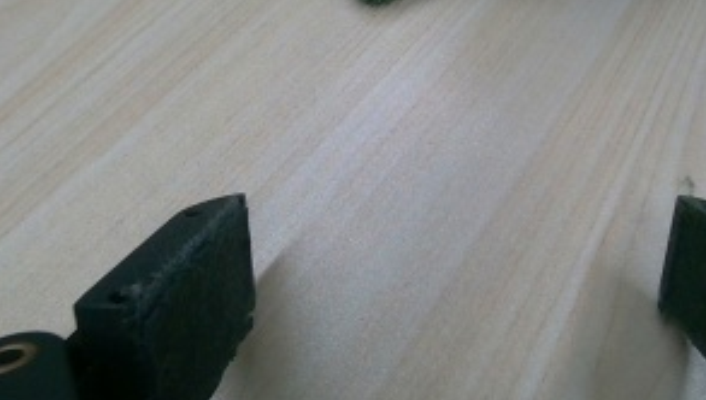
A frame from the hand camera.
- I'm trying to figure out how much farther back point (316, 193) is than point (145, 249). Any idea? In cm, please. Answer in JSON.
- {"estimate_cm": 4}
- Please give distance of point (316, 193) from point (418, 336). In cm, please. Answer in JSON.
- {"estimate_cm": 4}
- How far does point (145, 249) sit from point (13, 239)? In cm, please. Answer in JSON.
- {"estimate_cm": 6}
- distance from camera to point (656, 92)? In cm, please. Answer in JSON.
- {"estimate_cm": 12}
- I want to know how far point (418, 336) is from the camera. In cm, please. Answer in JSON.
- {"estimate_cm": 10}
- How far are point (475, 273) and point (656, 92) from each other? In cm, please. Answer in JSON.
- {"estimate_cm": 7}
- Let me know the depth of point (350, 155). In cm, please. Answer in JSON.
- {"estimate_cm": 12}
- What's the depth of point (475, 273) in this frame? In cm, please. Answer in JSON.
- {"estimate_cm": 10}
